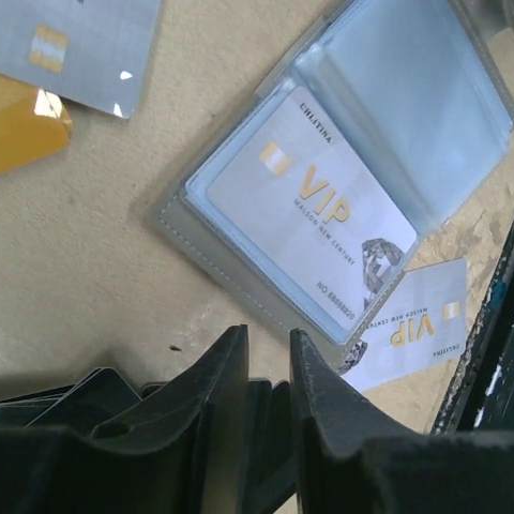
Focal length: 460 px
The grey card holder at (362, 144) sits 8.5cm from the gripper's fingertips.
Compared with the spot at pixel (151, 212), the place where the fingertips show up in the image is lower.
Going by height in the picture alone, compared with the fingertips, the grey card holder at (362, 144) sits higher.
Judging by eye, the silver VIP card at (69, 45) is 13.1cm from the camera.
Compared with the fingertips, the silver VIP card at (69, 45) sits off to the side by 5.6cm to the left.
